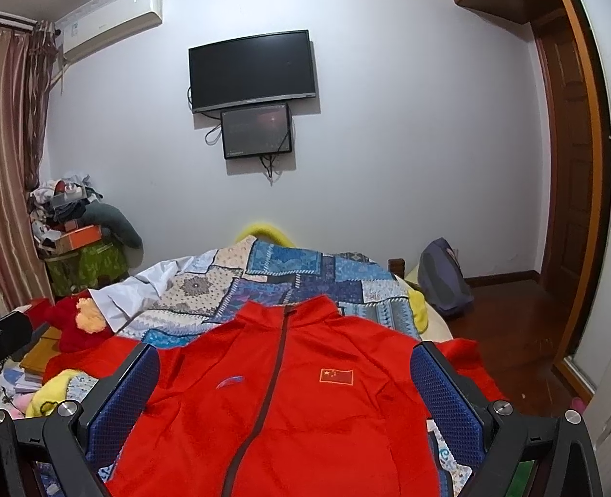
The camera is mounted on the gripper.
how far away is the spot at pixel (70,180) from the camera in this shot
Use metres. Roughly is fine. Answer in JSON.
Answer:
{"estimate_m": 1.5}
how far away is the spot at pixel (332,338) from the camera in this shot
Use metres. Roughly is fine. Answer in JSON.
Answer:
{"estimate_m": 0.6}
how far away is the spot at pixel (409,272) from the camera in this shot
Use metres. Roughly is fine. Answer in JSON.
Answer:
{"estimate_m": 1.9}
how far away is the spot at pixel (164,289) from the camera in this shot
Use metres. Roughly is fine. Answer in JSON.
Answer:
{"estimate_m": 0.9}
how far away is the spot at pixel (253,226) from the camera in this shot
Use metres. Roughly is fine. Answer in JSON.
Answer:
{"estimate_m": 1.8}
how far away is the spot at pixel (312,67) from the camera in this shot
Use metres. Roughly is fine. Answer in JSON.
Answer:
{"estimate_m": 1.5}
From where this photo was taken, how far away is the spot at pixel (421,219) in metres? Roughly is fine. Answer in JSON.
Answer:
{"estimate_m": 1.8}
